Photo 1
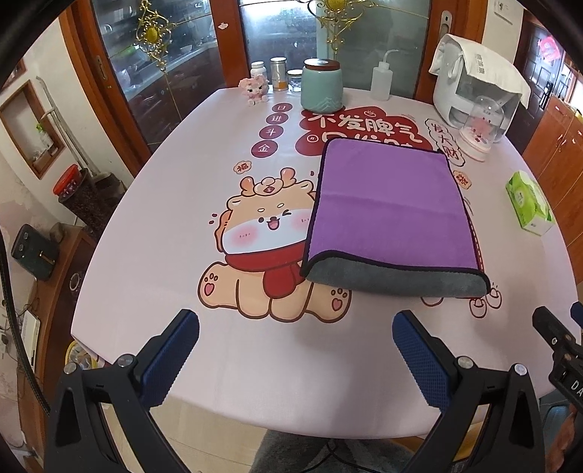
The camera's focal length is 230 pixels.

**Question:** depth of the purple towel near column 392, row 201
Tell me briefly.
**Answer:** Estimated at 36.4 cm.

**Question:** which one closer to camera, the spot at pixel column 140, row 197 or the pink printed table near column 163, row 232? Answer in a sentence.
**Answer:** The pink printed table near column 163, row 232 is nearer the lens.

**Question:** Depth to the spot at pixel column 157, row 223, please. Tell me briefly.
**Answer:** Estimated at 37.8 cm.

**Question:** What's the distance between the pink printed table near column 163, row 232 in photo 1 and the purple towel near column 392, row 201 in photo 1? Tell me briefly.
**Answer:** 40.0 cm

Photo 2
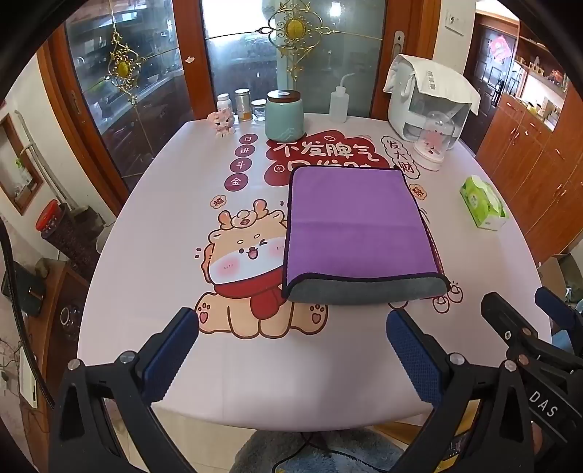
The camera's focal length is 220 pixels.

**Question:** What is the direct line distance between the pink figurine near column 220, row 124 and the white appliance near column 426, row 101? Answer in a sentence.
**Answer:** My estimate is 64.5 cm.

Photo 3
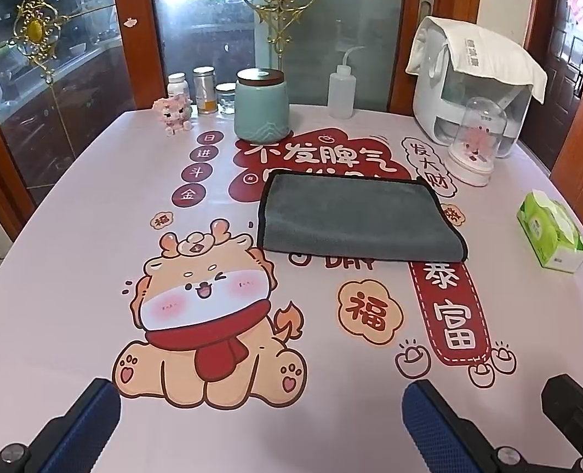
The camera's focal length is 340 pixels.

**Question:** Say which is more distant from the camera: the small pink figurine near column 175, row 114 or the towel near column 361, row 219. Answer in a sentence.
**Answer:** The small pink figurine lies farther out.

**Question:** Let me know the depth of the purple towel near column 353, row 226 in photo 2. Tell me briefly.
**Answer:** Somewhere near 41.6 cm.

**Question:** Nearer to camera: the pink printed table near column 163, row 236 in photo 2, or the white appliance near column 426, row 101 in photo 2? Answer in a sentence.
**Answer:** The pink printed table is the nearer one.

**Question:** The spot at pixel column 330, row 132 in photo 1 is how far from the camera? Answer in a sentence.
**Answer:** It's about 49.0 cm away.

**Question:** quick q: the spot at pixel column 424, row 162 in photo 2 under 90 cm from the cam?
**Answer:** Yep

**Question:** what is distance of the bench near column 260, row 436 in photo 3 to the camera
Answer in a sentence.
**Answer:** The camera is 27.6 cm from the bench near column 260, row 436 in photo 3.

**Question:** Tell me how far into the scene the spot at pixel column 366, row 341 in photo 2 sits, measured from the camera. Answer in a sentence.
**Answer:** The spot at pixel column 366, row 341 in photo 2 sits about 30.2 cm away.

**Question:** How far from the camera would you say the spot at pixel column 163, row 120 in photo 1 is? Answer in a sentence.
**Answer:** It's about 95.1 cm away.

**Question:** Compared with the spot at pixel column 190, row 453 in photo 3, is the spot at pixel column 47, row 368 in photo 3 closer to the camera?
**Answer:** Nope

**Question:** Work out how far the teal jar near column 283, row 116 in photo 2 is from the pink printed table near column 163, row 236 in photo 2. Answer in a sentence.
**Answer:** The distance is about 41.4 cm.

